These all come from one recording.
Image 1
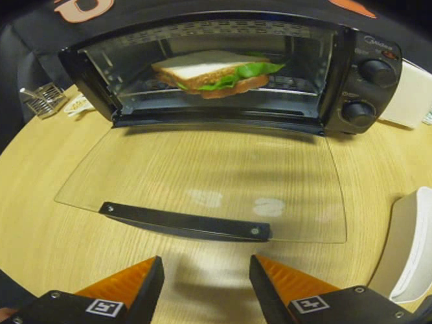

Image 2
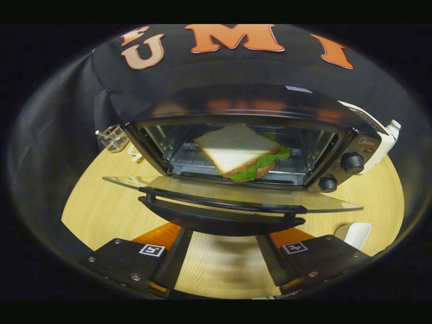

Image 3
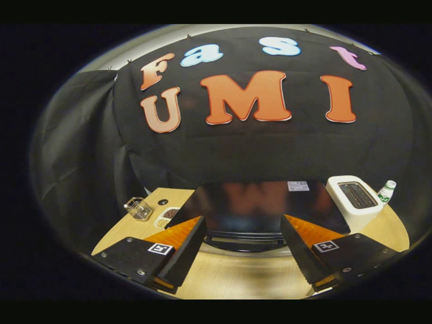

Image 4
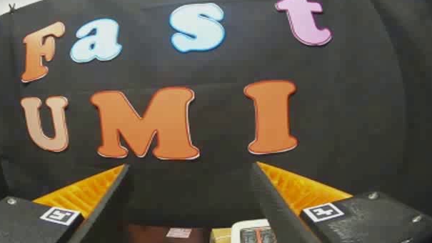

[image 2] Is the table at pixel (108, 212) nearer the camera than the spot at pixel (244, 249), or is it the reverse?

The spot at pixel (244, 249).

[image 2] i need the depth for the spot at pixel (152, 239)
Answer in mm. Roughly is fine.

About 90 mm.

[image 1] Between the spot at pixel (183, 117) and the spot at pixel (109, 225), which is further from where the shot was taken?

The spot at pixel (183, 117).

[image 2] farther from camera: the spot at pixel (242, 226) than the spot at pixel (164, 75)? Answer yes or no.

No.

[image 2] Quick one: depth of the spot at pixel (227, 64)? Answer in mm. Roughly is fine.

About 434 mm.

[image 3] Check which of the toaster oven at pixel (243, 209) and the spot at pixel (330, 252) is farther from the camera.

The toaster oven at pixel (243, 209).

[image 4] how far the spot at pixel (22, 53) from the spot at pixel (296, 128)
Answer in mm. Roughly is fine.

About 1236 mm.

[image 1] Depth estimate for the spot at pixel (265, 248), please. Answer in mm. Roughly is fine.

About 169 mm.

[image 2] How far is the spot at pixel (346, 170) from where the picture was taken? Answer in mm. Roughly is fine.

About 138 mm.

